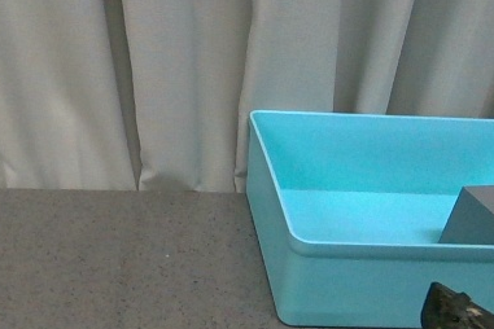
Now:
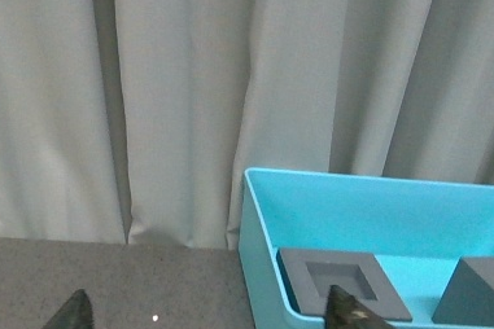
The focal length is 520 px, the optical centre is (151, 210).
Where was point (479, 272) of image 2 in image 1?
[480, 199]
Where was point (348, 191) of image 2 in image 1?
[352, 129]
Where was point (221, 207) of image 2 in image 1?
[228, 151]
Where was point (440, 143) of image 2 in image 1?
[443, 77]
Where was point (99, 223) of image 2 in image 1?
[110, 170]
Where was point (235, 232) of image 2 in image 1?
[242, 175]
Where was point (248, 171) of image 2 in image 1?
[253, 114]
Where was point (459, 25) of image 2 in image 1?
out of view
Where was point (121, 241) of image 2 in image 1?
[132, 187]
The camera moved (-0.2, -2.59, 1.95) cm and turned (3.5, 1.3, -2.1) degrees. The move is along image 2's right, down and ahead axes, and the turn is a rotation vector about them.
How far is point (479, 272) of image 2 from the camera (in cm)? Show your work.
In image 1: (480, 199)
Lens distortion: small
Without the rotation = (480, 199) rotated by (-3.5, -1.3, 2.1) degrees = (464, 242)
Parallax in y = 242 − 272 = -30 px
Pixels from centre = 242 − 210 = 32 px
Depth = (focal length × move down − pixels from centre × move ahead) ÷ parallax = (520 × (-2.59) − 32 × 1.95) ÷ (-30) = (-1346.8 − 62.4) ÷ (-30) = -1409.2 ÷ (-30) = 47.0 cm
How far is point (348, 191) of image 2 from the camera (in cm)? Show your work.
In image 1: (352, 129)
Lens distortion: small
Without the rotation = (352, 129) rotated by (-3.5, -1.3, 2.1) degrees = (339, 169)
Parallax in y = 169 − 191 = -22 px
Pixels from centre = 169 − 210 = -41 px
Depth = (focal length × move down − pixels from centre × move ahead) ÷ parallax = (520 × (-2.59) − (-41) × 1.95) ÷ (-22) = (-1346.8 − (-79.95)) ÷ (-22) = -1266.85 ÷ (-22) = 57.6 cm
